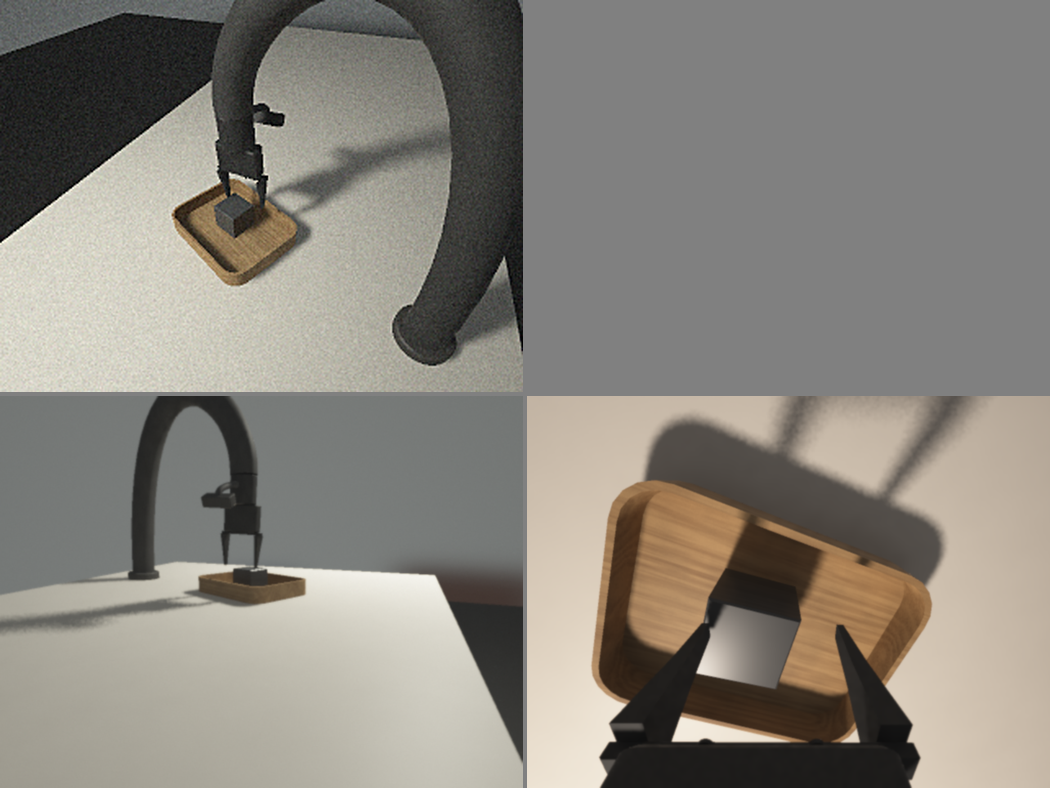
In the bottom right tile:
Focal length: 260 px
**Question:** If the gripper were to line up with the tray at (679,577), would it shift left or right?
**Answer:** left

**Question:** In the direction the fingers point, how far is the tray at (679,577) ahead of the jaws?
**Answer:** Something like 0.060 m.

